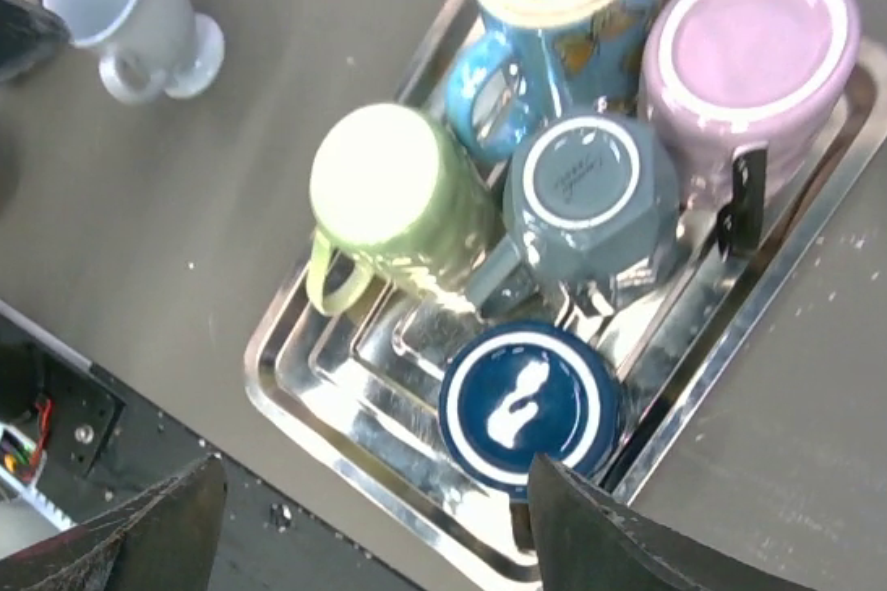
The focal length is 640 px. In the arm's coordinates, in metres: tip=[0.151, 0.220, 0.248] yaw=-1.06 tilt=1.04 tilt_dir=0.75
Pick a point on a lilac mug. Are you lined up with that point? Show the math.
Lilac mug: at (746, 70)
Spot straight below the gripper: (504, 467)
Error right in the picture ≈ 0.108 m
Error up in the picture ≈ 0.168 m
Picture right, in the arm's axes = (cos(yaw), sin(yaw)) = (cos(-1.06), sin(-1.06)) = (0.489, -0.872)
Picture up, in the arm's axes = (-sin(yaw), cos(yaw)) = (0.872, 0.489)
Move = error right × picture right + error up × picture up = 0.108 × (0.489, -0.872) + 0.168 × (0.872, 0.489) = (0.199, -0.012) m
Goal = tip + move = (0.151, 0.220) + (0.199, -0.012) = (0.350, 0.208) m
Length of the move = √(0.199² + (-0.012)²) = 0.199 m
Lined up (within 0.02 m)? 0.199 ≥ 0.02, so no
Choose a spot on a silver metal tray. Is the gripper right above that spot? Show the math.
Silver metal tray: at (347, 383)
Spot straight below the gripper: (504, 467)
Error right in the picture ≈ -0.120 m
Error up in the picture ≈ 0.054 m
Picture right, in the arm's axes = (cos(yaw), sin(yaw)) = (cos(-1.06), sin(-1.06)) = (0.489, -0.872)
Picture up, in the arm's axes = (-sin(yaw), cos(yaw)) = (0.872, 0.489)
Move = error right × picture right + error up × picture up = -0.120 × (0.489, -0.872) + 0.054 × (0.872, 0.489) = (-0.012, 0.131) m
Goal = tip + move = (0.151, 0.220) + (-0.012, 0.131) = (0.139, 0.351) m
Length of the move = √((-0.012)² + 0.131²) = 0.132 m
Lined up (within 0.02 m)? 0.132 ≥ 0.02, so no
